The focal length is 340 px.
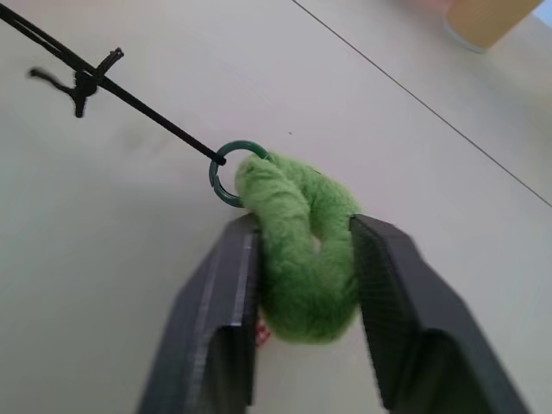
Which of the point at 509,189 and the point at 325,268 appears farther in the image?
the point at 509,189

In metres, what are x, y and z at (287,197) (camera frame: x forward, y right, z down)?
(0.094, 0.004, -0.003)

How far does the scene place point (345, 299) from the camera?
0.08 m

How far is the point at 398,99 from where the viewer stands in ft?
0.83

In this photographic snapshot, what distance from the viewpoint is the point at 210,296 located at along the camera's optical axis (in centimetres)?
6.3

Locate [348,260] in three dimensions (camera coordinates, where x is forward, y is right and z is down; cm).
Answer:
(9.0, 2.0, 1.4)

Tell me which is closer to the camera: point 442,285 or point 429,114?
point 442,285

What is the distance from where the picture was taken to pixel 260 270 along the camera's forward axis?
0.08 meters

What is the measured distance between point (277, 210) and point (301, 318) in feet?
0.09

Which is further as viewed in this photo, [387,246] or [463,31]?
[463,31]

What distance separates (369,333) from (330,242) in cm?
2.8

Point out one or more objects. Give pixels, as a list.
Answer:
- small green ring (226, 172)

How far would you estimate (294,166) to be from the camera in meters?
0.11

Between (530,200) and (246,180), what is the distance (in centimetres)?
24.1

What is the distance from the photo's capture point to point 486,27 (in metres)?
0.33

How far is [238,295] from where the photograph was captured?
63 millimetres

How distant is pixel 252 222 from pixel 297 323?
0.03 meters

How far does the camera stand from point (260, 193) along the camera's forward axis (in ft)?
0.31
